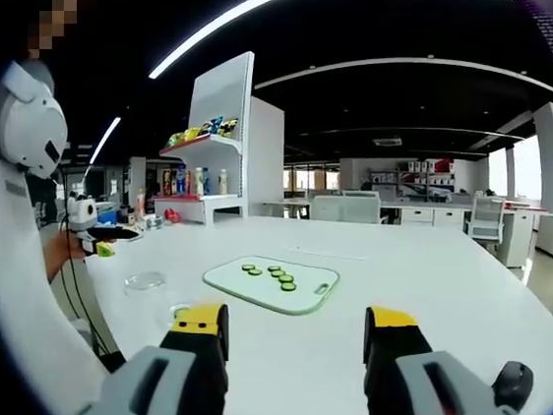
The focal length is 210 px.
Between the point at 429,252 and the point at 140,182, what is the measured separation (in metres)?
7.683

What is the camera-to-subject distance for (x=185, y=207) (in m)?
1.245

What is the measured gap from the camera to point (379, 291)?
35.5 centimetres

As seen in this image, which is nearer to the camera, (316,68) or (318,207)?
(318,207)

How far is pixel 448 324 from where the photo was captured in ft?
0.655

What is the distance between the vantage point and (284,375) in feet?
0.589

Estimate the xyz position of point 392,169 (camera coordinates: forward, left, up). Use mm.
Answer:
(5177, -3259, 1096)

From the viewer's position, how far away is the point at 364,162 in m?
5.530

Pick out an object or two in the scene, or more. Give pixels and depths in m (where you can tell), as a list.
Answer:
- empty clear dish [146,280]
- cutting board [272,284]: 0.419 m

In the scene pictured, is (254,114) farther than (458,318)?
Yes

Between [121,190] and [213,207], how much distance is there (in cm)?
638.2

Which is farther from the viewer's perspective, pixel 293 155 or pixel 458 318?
pixel 293 155

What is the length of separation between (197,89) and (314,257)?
193.3cm

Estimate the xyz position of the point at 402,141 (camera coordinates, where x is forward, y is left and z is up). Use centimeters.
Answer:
(491.7, -356.3, 193.2)

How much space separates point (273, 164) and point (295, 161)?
218.8 cm

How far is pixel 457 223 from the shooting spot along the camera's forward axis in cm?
171.9

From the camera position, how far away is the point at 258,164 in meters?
3.263

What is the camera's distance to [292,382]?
0.168 metres
